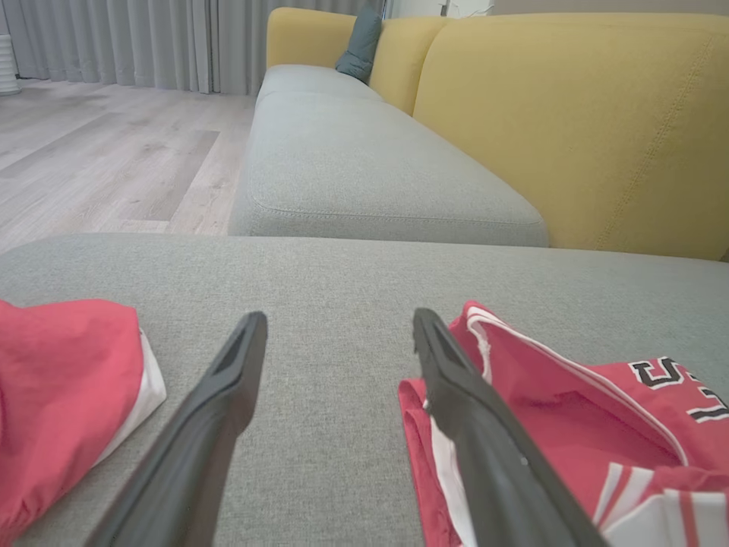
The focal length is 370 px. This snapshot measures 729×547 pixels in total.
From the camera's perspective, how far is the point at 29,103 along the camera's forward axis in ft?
7.145

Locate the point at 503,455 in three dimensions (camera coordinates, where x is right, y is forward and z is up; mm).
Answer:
(24, 65, -32)

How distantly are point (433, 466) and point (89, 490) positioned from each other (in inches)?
6.61

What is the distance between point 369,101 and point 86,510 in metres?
1.479

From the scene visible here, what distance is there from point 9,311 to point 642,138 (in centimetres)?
76.9

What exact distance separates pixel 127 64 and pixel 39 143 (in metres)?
1.870

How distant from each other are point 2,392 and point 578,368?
11.00 inches

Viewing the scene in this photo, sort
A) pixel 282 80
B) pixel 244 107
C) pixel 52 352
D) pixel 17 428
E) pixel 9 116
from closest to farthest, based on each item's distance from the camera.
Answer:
1. pixel 17 428
2. pixel 52 352
3. pixel 282 80
4. pixel 9 116
5. pixel 244 107

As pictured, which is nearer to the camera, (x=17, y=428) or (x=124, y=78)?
(x=17, y=428)

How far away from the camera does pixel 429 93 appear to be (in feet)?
4.518

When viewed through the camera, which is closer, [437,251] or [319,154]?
[437,251]

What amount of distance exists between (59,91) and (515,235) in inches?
133.63

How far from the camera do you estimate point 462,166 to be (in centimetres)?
80.9

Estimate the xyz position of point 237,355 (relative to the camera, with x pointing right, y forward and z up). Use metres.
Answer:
(-0.029, 0.081, -0.018)

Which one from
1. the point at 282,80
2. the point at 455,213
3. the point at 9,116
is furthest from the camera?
the point at 9,116

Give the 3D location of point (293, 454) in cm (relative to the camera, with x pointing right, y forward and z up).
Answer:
(-3.7, 18.9, -9.6)

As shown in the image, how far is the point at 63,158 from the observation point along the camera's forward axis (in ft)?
4.885

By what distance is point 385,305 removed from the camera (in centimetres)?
30.9

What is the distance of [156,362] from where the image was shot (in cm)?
21.6

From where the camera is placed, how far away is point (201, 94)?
310.9 centimetres

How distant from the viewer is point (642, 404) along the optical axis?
21.3 cm

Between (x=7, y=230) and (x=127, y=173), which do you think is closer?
(x=7, y=230)

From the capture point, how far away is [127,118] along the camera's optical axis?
7.086ft
